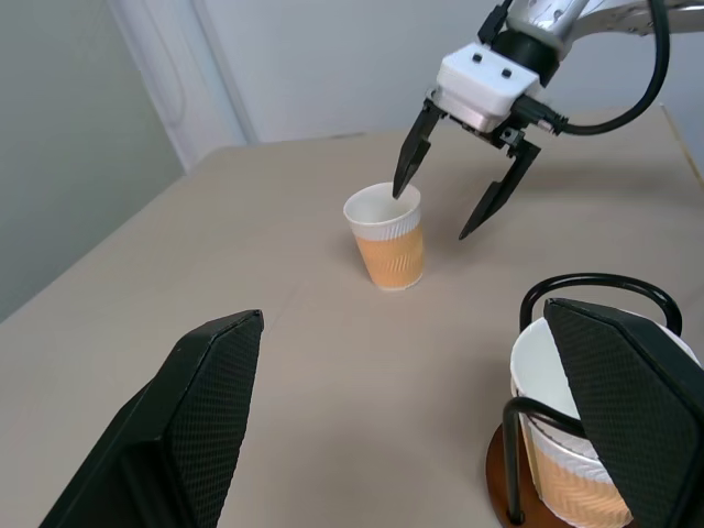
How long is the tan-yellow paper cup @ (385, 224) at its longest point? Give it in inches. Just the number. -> 3.9
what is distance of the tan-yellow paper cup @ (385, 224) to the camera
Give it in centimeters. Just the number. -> 37.2
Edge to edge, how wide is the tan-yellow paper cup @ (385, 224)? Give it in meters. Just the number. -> 0.060
